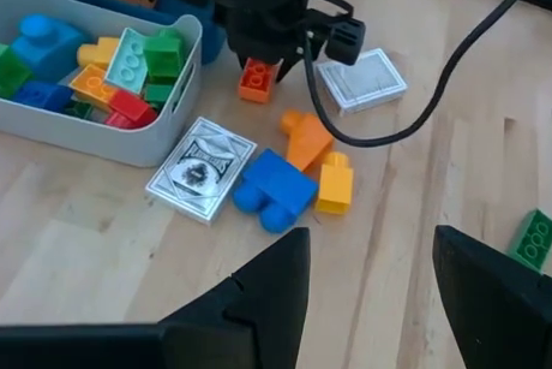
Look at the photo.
### Determine how far the end effector tips are from the yellow brick near (335, 183).
26.5 cm

### Whether the larger blue brick near (273, 186) is to the gripper's right.
nope

### The larger blue brick near (273, 186) — how far ahead of the fingertips along the approach axis?
23.6 cm

